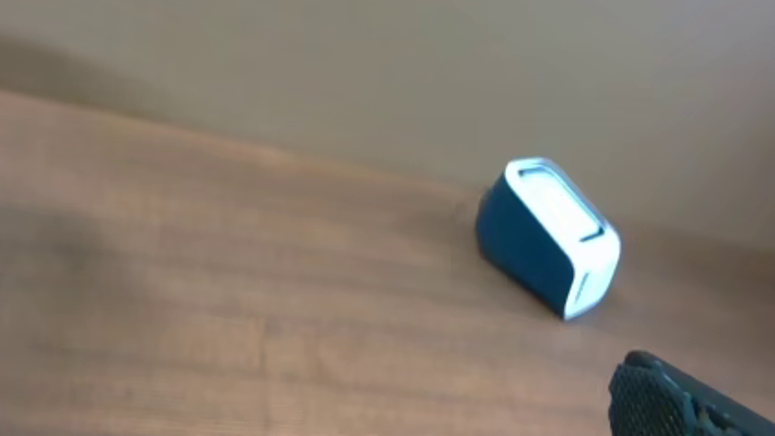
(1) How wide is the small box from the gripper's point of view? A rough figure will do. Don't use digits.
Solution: Five inches.
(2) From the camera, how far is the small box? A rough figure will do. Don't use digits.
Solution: Nineteen inches.
